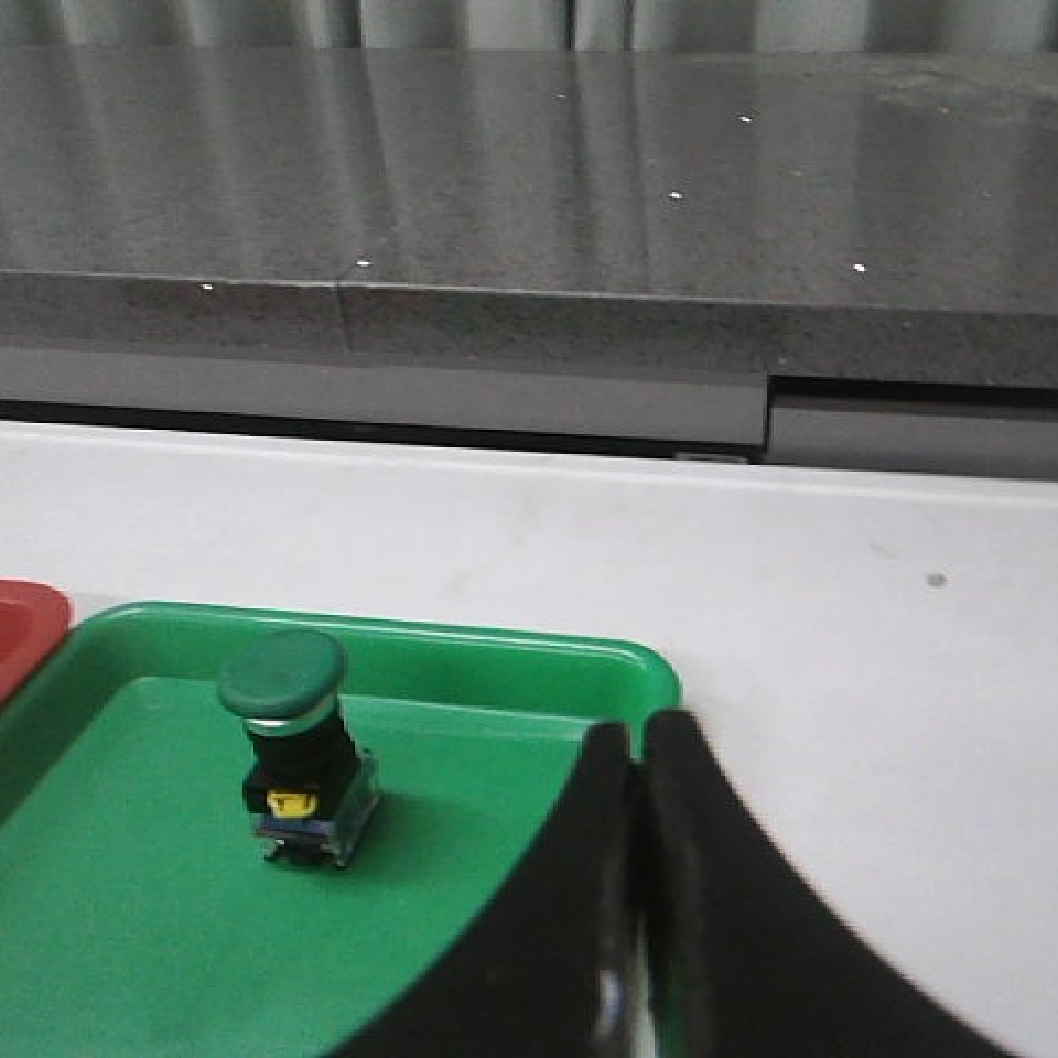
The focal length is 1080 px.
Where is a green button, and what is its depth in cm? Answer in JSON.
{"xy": [281, 673], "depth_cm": 33.5}
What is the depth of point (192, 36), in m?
1.133
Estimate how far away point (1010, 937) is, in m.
0.337
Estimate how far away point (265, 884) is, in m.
0.364
